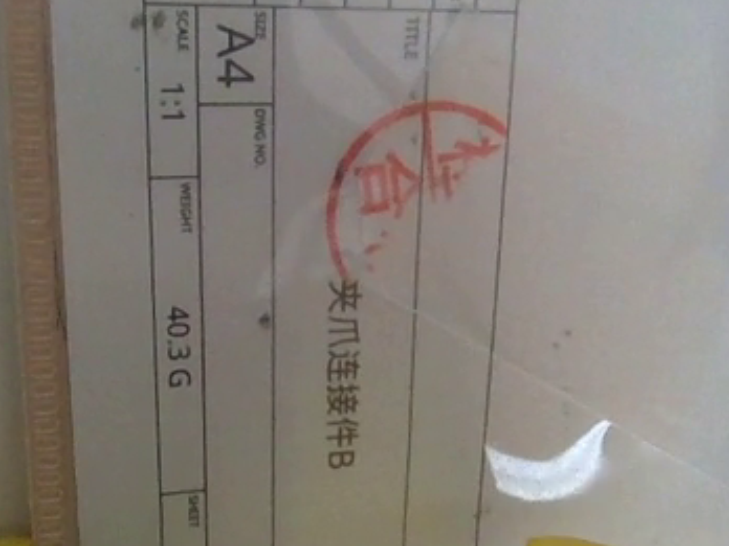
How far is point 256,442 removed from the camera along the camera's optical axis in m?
0.10

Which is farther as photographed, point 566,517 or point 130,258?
point 566,517

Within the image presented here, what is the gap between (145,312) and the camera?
88 millimetres

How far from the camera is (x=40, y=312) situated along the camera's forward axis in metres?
0.08

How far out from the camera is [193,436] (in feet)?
0.30

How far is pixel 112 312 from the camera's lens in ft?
0.28

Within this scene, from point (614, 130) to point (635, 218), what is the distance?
11mm

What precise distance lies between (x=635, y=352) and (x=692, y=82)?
0.109 ft

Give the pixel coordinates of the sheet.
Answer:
[315, 193]

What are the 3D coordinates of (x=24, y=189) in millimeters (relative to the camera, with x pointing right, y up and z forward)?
(-35, 9, 81)

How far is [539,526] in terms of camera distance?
0.11 meters

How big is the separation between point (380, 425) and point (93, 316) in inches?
1.43

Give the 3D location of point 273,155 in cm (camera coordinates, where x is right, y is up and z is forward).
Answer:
(-1.0, 1.2, 8.7)

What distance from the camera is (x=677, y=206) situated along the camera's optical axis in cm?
10.3

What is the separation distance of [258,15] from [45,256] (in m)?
0.03

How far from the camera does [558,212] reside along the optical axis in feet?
0.32

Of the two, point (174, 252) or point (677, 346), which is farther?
point (677, 346)
